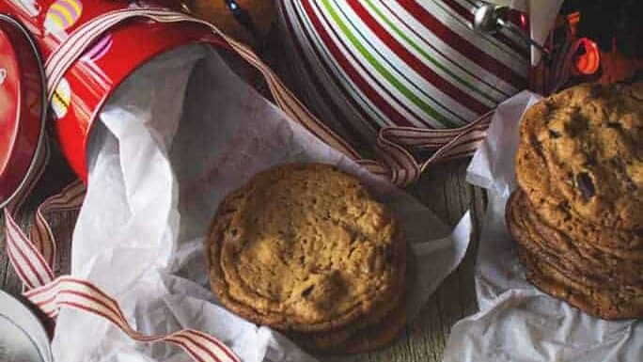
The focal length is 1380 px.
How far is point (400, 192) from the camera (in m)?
0.631
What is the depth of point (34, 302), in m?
0.604
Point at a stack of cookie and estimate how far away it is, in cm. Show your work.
Location: (583, 197)
Edge pixels: (579, 86), (587, 312)
Apparent size = √((587 - 579)² + (312 - 86)²) = 226 px
Real size ≈ 9.4 cm
Depth = focal length × real size / apparent size = 1380 × 9.4 / 226 = 57.4 cm
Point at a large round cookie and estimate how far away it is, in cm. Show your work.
Location: (304, 250)
Edge pixels: (208, 243), (405, 254)
Apparent size = √((405 - 208)² + (254 - 243)²) = 197 px
Real size ≈ 8.5 cm
Depth = focal length × real size / apparent size = 1380 × 8.5 / 197 = 59.5 cm
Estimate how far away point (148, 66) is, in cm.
60.5
